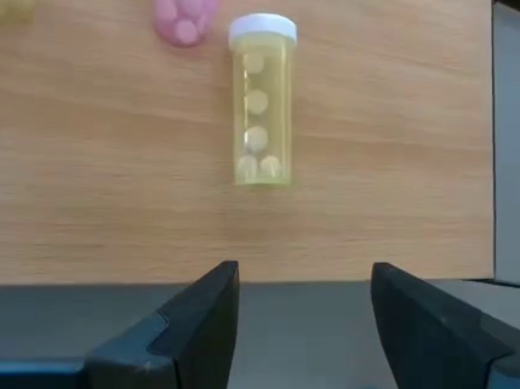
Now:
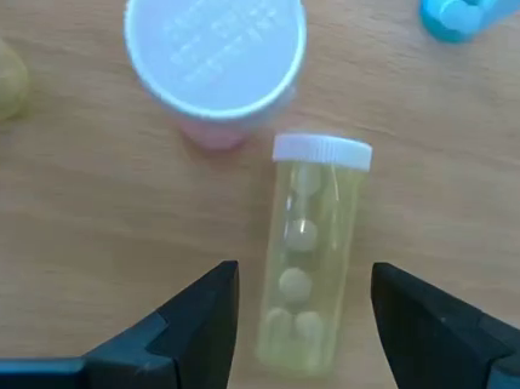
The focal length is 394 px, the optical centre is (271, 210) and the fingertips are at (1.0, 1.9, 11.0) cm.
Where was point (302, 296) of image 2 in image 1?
[262, 145]
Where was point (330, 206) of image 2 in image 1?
[274, 77]
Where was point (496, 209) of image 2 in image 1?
[385, 87]
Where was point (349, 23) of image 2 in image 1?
out of view
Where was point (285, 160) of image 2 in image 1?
[238, 42]
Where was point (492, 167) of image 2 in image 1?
[378, 58]
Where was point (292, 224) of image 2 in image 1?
[249, 94]
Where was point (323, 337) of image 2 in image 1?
[280, 173]
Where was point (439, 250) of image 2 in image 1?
[351, 116]
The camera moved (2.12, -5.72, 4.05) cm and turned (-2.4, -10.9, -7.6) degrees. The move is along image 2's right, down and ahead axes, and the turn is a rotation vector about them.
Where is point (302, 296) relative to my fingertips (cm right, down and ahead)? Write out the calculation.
Match in image 1: (262, 145)
Lens distortion: small
With the camera's turn undone = (262, 145) rotated by (2.4, 10.9, 7.6) degrees = (348, 131)
Parallax in y = 131 − 296 = -165 px
Pixels from centre = 131 − 210 = -79 px
Depth = (focal length × move down − pixels from centre × move ahead) ÷ parallax = (394 × (-5.72) − (-79) × 4.05) ÷ (-165) = (-2253.68 − (-319.95)) ÷ (-165) = -1933.73 ÷ (-165) = 11.7 cm
Right of the camera = (x − centre x) × depth ÷ focal length = (302 − 271) × 11.7 ÷ 394 = 0.9 cm
Down from the camera = (y − centre y) × depth ÷ focal length = (296 − 210) × 11.7 ÷ 394 = 2.6 cm
From the fingertips = (right, down, depth) − fingertips = (0.9, 2.6, 11.7) − (1.0, 1.9, 11.0) = (-0.1, 0.7, 0.7) cm
Between the fingers? yes
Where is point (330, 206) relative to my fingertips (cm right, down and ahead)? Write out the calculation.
Match in image 1: (274, 77)
Lens distortion: small
With the camera's turn undone = (274, 77) rotated by (2.4, 10.9, 7.6) degrees = (370, 62)
Parallax in y = 62 − 206 = -144 px
Pixels from centre = 62 − 210 = -148 px
Depth = (focal length × move down − pixels from centre × move ahead) ÷ parallax = (394 × (-5.72) − (-148) × 4.05) ÷ (-144) = (-2253.68 − (-599.4)) ÷ (-144) = -1654.28 ÷ (-144) = 11.5 cm
Right of the camera = (x − centre x) × depth ÷ focal length = (330 − 271) × 11.5 ÷ 394 = 1.7 cm
Down from the camera = (y − centre y) × depth ÷ focal length = (206 − 210) × 11.5 ÷ 394 = -0.1 cm
From the fingertips = (right, down, depth) − fingertips = (1.7, -0.1, 11.5) − (1.0, 1.9, 11.0) = (0.7, -2.0, 0.5) cm
Between the fingers? maybe
